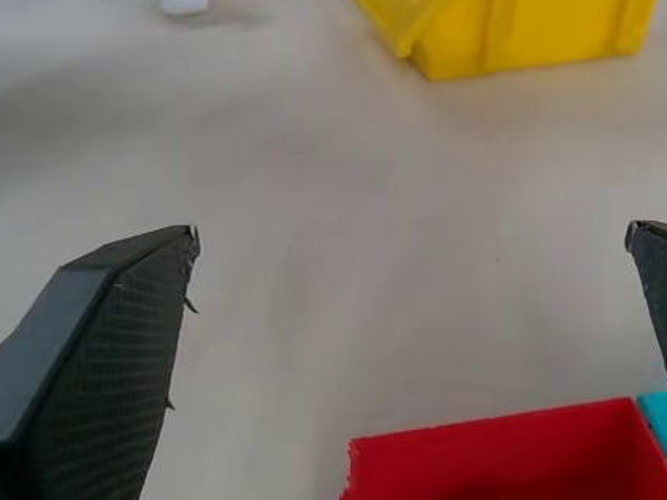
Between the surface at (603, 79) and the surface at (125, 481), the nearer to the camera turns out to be the surface at (125, 481).
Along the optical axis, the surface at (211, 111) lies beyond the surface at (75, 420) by 0.258 m.
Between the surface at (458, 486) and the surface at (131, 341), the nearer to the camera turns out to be the surface at (131, 341).
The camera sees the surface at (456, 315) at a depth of 0.221 m.
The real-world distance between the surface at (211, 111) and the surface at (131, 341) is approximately 0.261 m.
